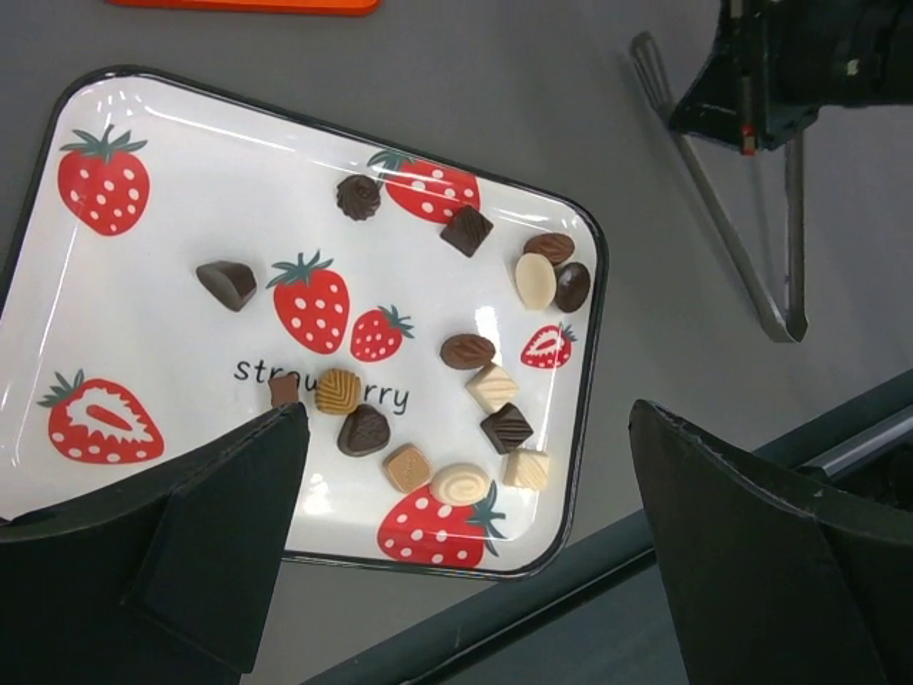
<question>Which way should the white strawberry tray at [129, 370] be pushed to move it toward the nearest side edge of the photo, left or right?</question>
<answer>left</answer>
<question>To group a napkin with the white strawberry tray at [129, 370], which side of the photo, right or left, should it be placed on?</question>
<answer>left</answer>
